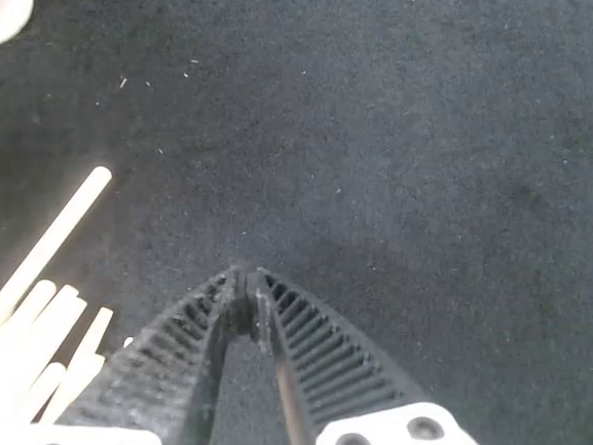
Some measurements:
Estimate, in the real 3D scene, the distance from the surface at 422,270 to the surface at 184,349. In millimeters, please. 87 mm
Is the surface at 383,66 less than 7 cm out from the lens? no
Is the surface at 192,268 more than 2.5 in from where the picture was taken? yes
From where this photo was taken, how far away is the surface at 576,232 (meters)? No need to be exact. 0.16 m
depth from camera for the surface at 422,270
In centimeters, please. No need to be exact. 16 cm
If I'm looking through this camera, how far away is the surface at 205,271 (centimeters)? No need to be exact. 15 cm
